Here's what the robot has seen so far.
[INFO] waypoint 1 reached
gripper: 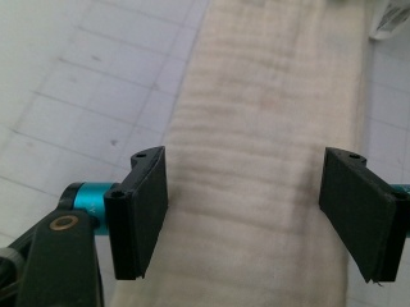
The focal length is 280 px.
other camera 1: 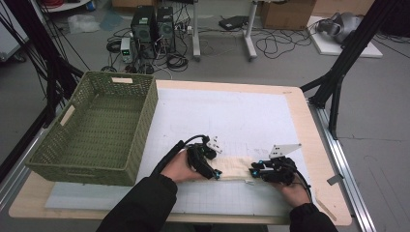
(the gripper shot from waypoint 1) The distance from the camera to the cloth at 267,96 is twelve centimetres.
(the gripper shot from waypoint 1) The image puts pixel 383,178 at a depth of twelve centimetres.
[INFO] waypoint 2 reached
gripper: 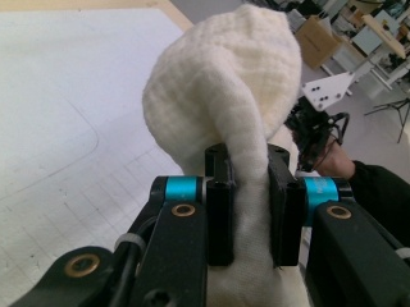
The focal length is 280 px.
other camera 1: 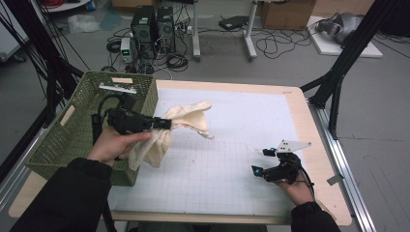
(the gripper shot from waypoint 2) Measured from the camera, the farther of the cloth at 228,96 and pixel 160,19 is pixel 160,19.
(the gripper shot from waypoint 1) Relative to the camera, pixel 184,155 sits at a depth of eleven centimetres.
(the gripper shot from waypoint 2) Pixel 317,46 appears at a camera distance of three hundred twenty-one centimetres.
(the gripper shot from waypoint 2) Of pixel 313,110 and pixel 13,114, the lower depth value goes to pixel 13,114.
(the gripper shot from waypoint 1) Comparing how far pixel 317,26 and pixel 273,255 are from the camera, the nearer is pixel 273,255.
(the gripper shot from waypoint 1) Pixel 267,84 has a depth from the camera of twelve centimetres.
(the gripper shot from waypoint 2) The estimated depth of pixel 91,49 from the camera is forty-two centimetres.
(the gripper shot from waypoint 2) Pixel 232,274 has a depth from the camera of eight centimetres.
